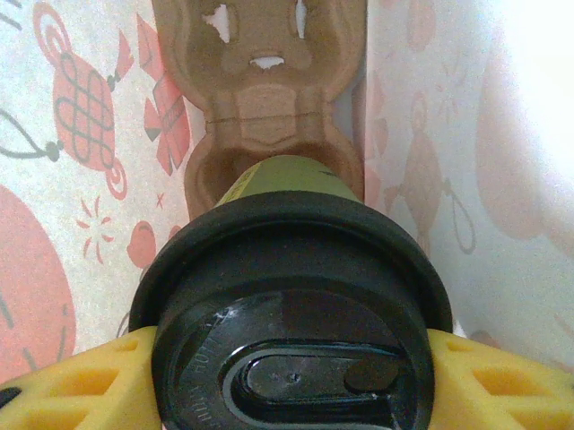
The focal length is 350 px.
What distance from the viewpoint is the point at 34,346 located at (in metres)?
0.083

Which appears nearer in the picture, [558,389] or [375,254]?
[558,389]

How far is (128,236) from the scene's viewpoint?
0.134 m

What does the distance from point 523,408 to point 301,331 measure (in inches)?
1.55

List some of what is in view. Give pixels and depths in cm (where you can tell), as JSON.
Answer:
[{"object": "paper bag", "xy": [72, 179], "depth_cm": 10.3}, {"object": "takeout coffee", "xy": [287, 270], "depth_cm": 6.9}, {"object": "pulp carrier", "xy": [260, 81]}]

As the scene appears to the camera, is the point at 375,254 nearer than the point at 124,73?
Yes

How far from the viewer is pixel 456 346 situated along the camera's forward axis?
7.9 centimetres

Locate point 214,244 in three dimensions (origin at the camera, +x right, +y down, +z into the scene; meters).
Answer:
(-0.017, 0.006, 0.082)

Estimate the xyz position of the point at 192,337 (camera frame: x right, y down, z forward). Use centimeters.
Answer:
(-2.0, 2.4, 7.2)

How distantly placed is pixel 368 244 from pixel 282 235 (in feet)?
0.068

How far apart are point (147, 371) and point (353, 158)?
6.38 inches

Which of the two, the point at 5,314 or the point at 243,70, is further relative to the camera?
the point at 243,70

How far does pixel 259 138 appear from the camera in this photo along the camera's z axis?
0.662ft

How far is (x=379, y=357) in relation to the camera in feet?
0.245

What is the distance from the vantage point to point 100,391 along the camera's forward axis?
0.066 m

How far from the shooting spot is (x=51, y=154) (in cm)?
9.4

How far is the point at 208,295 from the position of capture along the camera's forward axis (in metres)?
0.069

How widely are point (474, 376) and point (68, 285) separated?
103 millimetres
